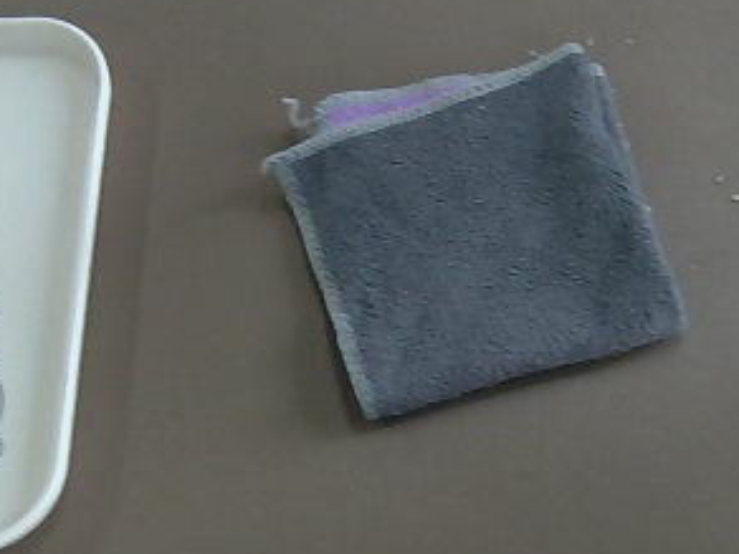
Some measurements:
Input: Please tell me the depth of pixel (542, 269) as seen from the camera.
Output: Roughly 42.3 centimeters.
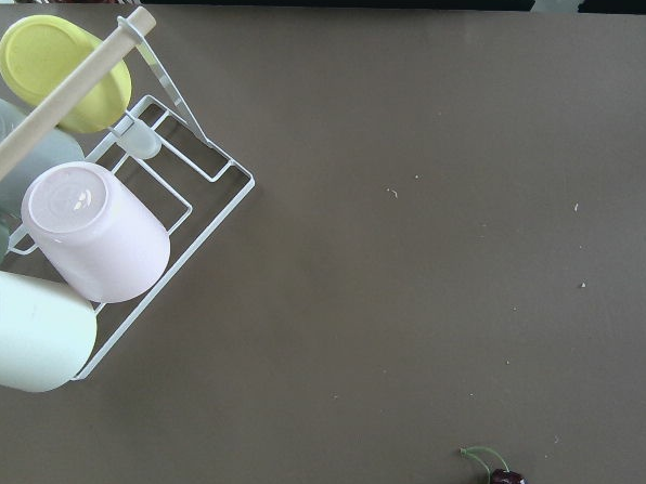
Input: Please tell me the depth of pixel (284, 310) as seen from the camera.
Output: Roughly 43.6 centimeters.
